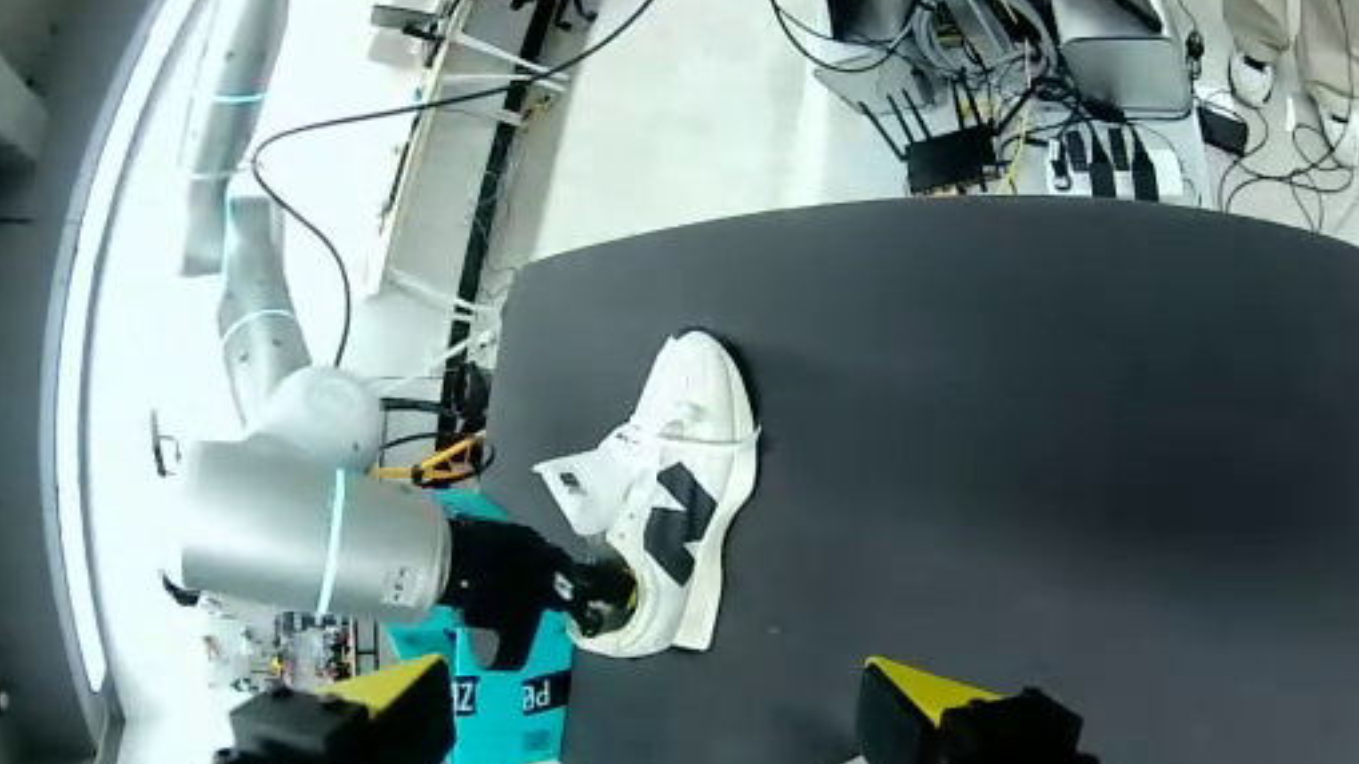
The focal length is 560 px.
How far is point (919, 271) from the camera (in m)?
0.345
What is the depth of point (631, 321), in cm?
61.8
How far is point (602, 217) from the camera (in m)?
2.168
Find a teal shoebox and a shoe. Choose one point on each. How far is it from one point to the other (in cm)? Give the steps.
Teal shoebox: pixel (508, 711), depth ≈ 63.8 cm
Shoe: pixel (663, 490), depth ≈ 44.5 cm
Gap across the image ≈ 34.6 cm
Depth gap = 63.8 − 44.5 = 19.3 cm
Straight-line distance = √(gap across the image² + depth gap²) = √(34.6² + 19.3²) = 39.6 cm
